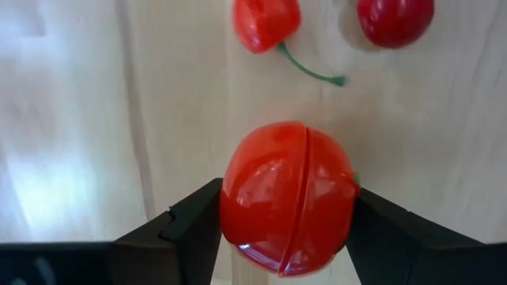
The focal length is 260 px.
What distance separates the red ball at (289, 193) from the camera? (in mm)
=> It's roughly 75 millimetres from the lens.
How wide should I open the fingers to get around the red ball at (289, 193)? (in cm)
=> 4.4 centimetres
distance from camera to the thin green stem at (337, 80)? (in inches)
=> Roughly 4.4 inches.
